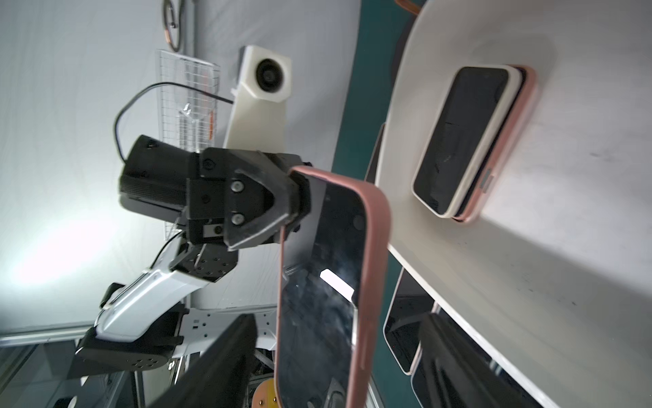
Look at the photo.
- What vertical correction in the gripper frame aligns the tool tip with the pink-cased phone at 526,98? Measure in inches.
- You'd move 2.8 in up.
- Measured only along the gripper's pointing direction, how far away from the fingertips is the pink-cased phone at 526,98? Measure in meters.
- Approximately 0.158 m.
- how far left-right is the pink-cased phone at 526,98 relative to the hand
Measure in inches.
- Approximately 6.7 in to the right.
